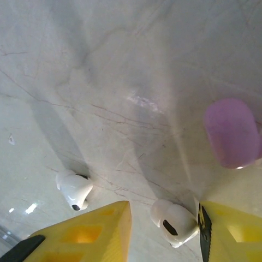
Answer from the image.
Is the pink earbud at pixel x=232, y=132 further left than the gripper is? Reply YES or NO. NO
